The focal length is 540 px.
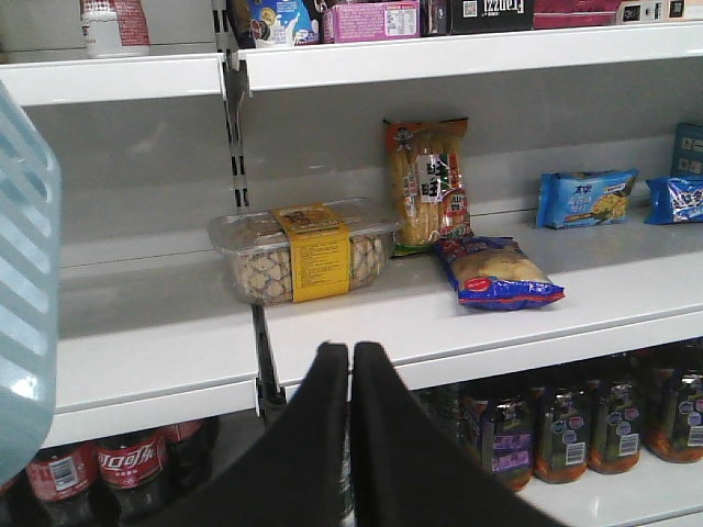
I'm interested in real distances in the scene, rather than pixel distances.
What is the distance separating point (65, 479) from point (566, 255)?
67.4 cm

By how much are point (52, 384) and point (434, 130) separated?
2.461 feet

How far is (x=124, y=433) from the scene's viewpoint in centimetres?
51.4

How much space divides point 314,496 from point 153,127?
2.558ft

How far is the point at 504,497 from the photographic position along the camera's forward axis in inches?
2.53

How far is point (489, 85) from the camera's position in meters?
0.851

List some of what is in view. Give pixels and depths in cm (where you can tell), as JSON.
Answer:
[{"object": "orange packet", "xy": [425, 181], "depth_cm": 80.2}, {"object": "blue-and-red bag", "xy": [498, 273], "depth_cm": 64.1}, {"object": "clear biscuit tray", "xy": [299, 253]}]

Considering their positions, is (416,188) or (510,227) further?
(510,227)

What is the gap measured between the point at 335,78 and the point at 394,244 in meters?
0.392

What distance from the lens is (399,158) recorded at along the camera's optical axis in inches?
31.75

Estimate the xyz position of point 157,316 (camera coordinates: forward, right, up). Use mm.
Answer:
(666, -239, -85)

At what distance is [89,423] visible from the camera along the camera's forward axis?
0.504m

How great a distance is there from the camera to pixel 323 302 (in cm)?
66.7

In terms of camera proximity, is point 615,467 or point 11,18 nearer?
point 11,18

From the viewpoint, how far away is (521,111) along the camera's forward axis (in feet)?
2.882

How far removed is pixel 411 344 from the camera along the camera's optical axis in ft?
1.866

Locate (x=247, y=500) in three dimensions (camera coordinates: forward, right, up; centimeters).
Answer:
(6.2, -1.2, -2.9)

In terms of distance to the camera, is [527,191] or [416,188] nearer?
[416,188]
